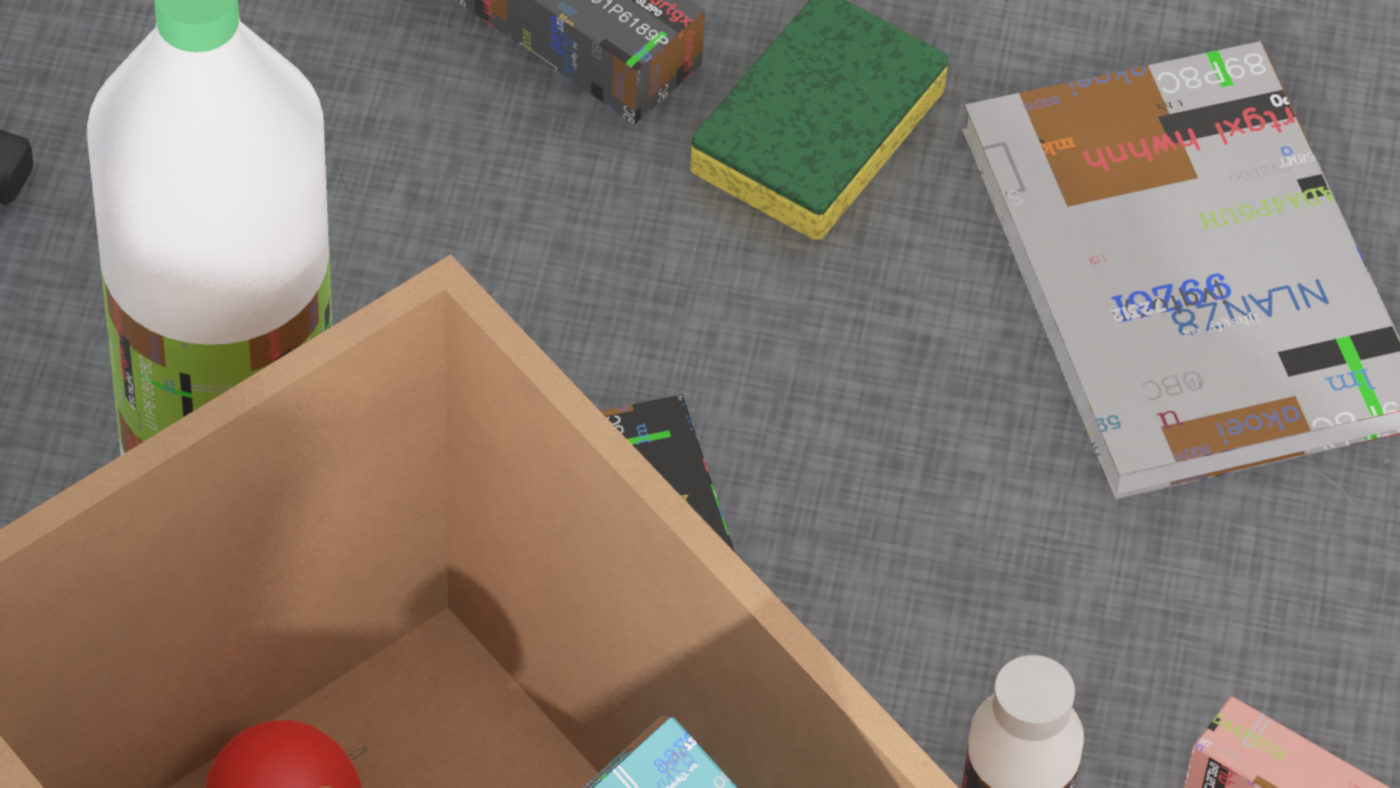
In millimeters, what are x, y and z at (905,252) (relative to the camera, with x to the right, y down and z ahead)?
(88, -61, 2100)

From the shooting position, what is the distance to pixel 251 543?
1842 millimetres

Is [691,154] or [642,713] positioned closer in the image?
[642,713]

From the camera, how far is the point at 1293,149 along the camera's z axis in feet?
6.95

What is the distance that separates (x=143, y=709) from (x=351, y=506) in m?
0.11

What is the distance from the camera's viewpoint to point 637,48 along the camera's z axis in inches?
83.06

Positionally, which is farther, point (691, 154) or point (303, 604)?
point (691, 154)

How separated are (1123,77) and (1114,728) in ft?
1.05

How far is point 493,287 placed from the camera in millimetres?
2082

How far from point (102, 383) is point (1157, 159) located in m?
0.46

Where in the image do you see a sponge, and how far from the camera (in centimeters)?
(818, 114), 211.1 centimeters

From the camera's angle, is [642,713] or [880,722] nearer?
[880,722]

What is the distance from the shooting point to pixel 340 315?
2070 mm

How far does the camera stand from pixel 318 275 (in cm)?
188.0

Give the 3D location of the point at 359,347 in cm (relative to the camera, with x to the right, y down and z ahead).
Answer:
(-12.5, -1.7, 179.5)

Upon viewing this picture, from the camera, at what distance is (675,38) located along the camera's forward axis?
2.12 metres

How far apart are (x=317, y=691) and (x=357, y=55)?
1.080 feet

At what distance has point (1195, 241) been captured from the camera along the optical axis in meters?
2.09
